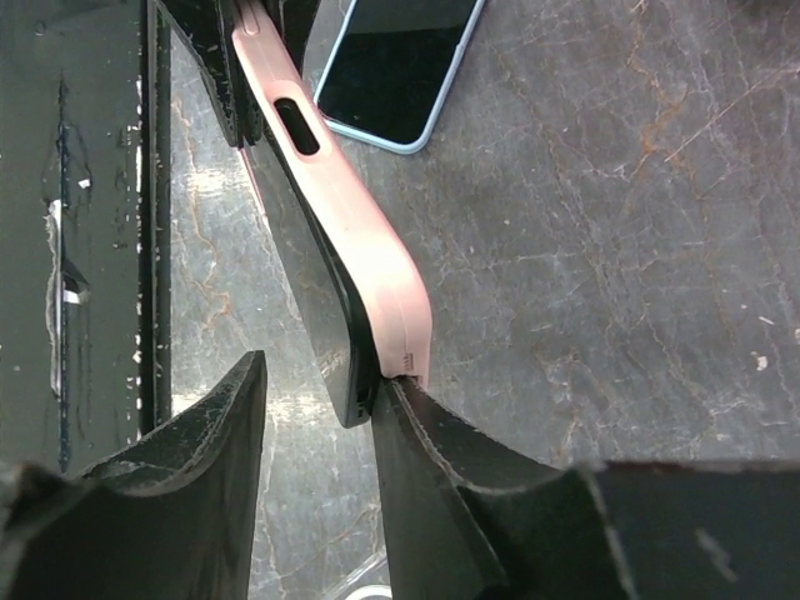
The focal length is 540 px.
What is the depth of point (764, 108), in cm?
29.4
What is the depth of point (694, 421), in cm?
29.9
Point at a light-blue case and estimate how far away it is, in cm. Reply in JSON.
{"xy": [405, 149], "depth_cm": 32.5}
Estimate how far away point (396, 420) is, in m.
0.100
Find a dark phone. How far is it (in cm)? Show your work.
Position in the image: (328, 299)
Endpoints: (266, 127), (369, 414)
Span in pixels = √((369 − 266)² + (414 − 127)²) = 305 px
Real span ≈ 7.2 cm
Distance from the camera = focal length × real span ÷ span in pixels = 540 × 7.2 ÷ 305 = 12.7 cm
